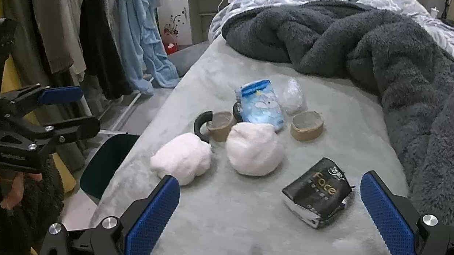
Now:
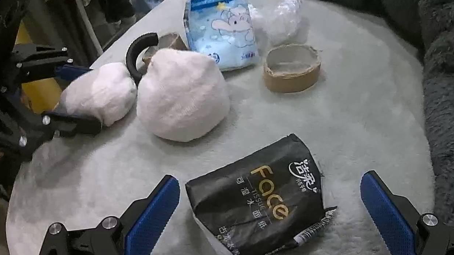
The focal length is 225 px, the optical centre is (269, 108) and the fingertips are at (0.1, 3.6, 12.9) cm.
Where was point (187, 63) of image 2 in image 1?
[263, 129]
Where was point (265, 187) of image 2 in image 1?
[321, 182]
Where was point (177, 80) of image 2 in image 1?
[260, 139]
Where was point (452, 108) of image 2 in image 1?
[402, 126]
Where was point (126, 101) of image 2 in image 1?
[210, 157]
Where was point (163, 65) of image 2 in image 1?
[250, 132]
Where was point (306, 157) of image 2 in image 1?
[334, 165]
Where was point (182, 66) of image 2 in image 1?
[261, 131]
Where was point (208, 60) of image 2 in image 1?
[272, 126]
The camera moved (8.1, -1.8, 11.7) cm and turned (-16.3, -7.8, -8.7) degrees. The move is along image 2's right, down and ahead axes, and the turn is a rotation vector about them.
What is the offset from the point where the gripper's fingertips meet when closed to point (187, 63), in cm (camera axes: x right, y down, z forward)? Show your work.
In image 1: (263, 129)
Lens distortion: small
Without the rotation = (263, 129) rotated by (16.3, 7.8, 8.7) degrees = (296, 66)
Parallax in x = 296 - 187 = 109 px
Pixels from centre = 296 - 269 = 27 px
Depth = (focal length * move right - pixels from centre * move ahead) / parallax = (225 * 8.1 - 27 * 11.7) / 109 = (1822.5 - 315.9) / 109 = 1506.6 / 109 = 13.8 cm
Right of the camera ≈ -5.3 cm
Down from the camera ≈ -3.0 cm
Offset = (right, down, depth) - fingertips = (-5.3, -3.0, 13.8) - (0.1, 3.6, 12.9) = (-5.4, -6.6, 0.9) cm
Would closing now pinch that exact spot? no
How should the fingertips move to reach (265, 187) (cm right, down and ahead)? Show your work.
In image 1: (321, 182)
Lens distortion: small
Without the rotation = (321, 182) rotated by (16.3, 7.8, 8.7) degrees = (344, 126)
Parallax in x = 344 - 265 = 79 px
Pixels from centre = 344 - 269 = 75 px
Depth = (focal length * move right - pixels from centre * move ahead) / parallax = (225 * 8.1 - 75 * 11.7) / 79 = (1822.5 - 877.5) / 79 = 945 / 79 = 12.0 cm
Right of the camera ≈ -0.2 cm
Down from the camera ≈ 4.4 cm
Offset = (right, down, depth) - fingertips = (-0.2, 4.4, 12.0) - (0.1, 3.6, 12.9) = (-0.3, 0.8, -0.9) cm
Would closing now pinch that exact spot? yes
